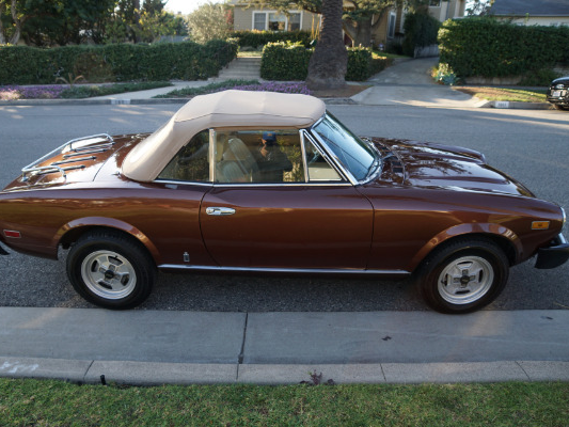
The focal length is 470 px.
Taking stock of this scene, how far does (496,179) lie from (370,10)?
21252mm

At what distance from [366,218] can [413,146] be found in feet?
5.57

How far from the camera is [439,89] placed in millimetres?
17815

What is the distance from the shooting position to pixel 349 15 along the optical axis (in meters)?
23.1

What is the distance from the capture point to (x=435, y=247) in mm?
3433

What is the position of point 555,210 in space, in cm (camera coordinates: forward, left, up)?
(351, -199, 2)

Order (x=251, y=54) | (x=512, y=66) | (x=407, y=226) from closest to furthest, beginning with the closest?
(x=407, y=226), (x=512, y=66), (x=251, y=54)

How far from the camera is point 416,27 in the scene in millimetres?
29184

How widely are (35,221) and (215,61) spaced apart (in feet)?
61.7

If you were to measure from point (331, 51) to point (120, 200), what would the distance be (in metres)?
14.0

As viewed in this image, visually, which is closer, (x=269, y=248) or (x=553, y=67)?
(x=269, y=248)

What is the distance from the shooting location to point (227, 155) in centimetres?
352

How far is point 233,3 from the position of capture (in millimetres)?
29560

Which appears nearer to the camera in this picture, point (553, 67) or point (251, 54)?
point (553, 67)

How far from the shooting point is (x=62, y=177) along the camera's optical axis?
12.2ft

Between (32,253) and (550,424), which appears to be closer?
(550,424)

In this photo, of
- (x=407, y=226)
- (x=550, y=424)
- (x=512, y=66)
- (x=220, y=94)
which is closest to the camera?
(x=550, y=424)

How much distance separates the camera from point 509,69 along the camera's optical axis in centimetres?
1835

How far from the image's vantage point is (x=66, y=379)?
9.32ft

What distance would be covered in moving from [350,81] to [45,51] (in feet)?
40.7

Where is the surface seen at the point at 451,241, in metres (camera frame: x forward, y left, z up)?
(3.43, -1.20, -0.20)

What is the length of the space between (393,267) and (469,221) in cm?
62

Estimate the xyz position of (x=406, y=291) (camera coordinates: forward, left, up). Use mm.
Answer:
(3986, -1026, -662)
